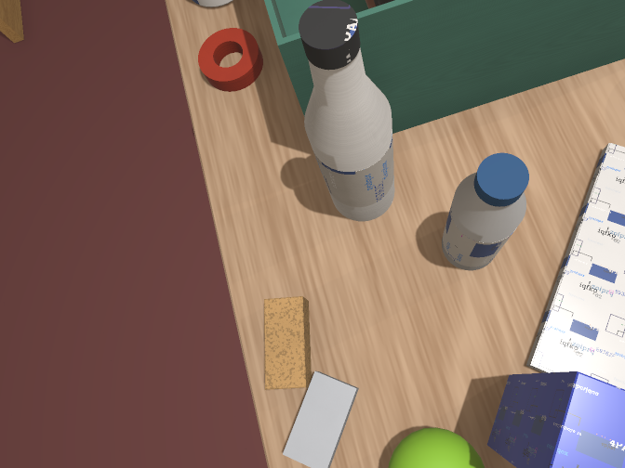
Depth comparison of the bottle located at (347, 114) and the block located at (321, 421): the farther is the block.
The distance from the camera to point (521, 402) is 32.6 cm.
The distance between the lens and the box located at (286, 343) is 40.7 cm.
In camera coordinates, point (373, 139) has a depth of 31.9 cm.
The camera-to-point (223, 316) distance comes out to 114.2 cm.
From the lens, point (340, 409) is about 39.2 cm away.
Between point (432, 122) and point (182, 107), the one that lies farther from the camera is point (182, 107).
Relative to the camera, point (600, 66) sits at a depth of 45.8 cm.
